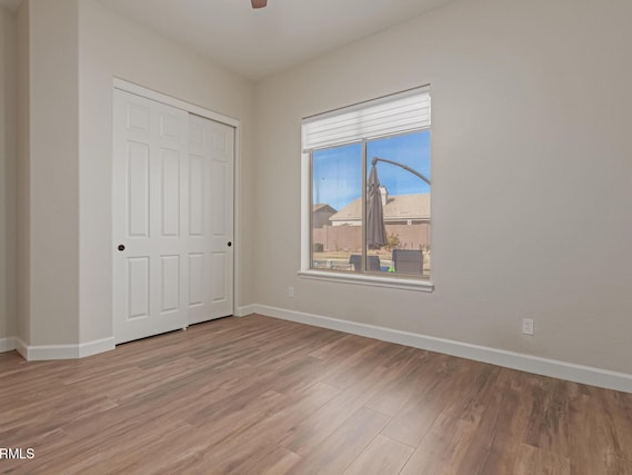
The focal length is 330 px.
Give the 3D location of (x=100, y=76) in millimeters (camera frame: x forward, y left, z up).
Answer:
(2923, 1901, 1421)

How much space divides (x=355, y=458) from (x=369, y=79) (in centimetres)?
322

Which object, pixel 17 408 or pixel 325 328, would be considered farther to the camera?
pixel 325 328

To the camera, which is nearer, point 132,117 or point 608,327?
point 608,327

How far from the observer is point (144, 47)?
10.7ft

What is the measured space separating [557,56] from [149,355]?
3981 mm

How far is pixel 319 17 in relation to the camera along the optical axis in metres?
3.09

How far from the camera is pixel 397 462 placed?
5.09 feet

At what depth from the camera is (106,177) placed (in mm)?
2970

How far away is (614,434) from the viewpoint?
70.4 inches

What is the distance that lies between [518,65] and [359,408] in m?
2.77

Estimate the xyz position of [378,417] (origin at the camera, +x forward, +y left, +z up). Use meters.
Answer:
(1.93, -0.36, -1.03)

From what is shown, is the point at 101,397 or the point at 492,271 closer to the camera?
the point at 101,397

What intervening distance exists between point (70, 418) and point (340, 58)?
3.80 m

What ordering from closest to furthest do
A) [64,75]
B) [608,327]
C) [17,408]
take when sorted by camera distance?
1. [17,408]
2. [608,327]
3. [64,75]

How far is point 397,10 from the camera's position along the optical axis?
9.88 ft

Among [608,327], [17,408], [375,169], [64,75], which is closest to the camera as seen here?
[17,408]

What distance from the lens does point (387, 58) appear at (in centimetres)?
328

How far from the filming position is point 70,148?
2776 millimetres

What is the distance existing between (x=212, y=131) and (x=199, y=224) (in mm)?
1112

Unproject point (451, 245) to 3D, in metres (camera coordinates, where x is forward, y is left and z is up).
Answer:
(2.94, -1.18, -0.07)

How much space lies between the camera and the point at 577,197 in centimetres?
242

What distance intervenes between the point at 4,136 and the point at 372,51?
11.5 ft
